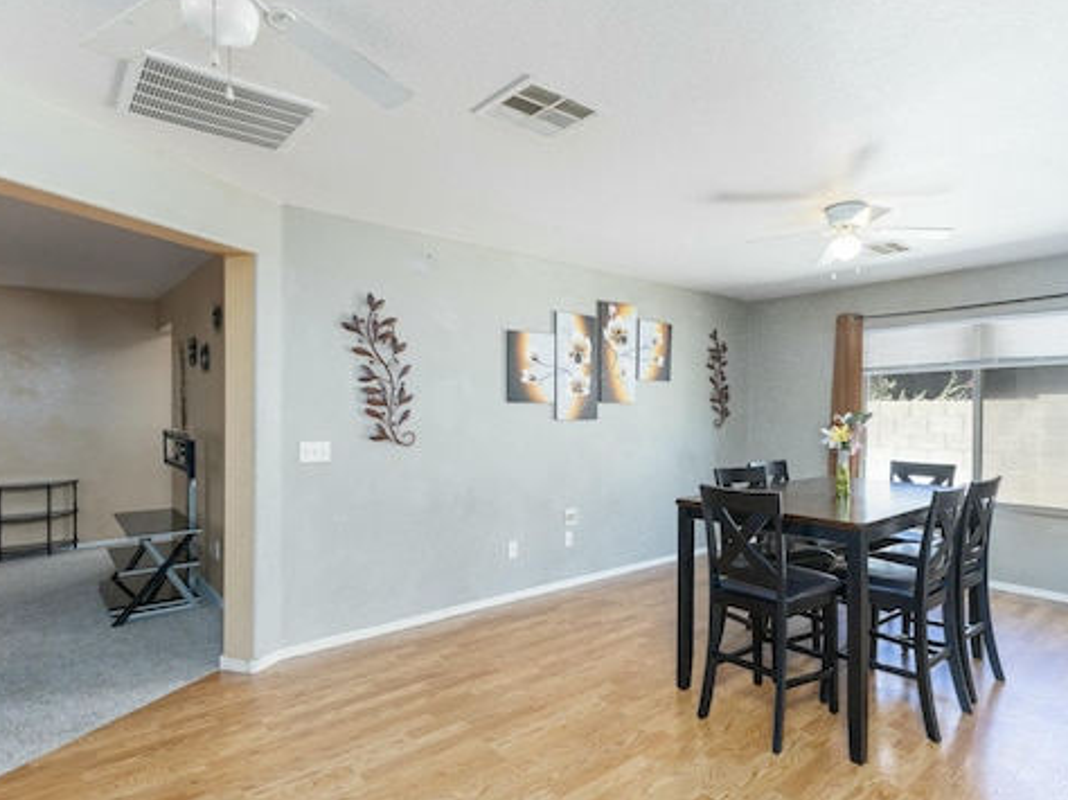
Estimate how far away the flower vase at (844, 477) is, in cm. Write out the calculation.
Edge pixels: (844, 449), (842, 499)
True span ≈ 27.5 cm
Apparent span = √((844 - 842)² + (499 - 449)²) = 50 px
Focal length ≈ 620 px
Depth = focal length · true span / apparent span = 620 · 27.5 / 50 = 341.0 cm
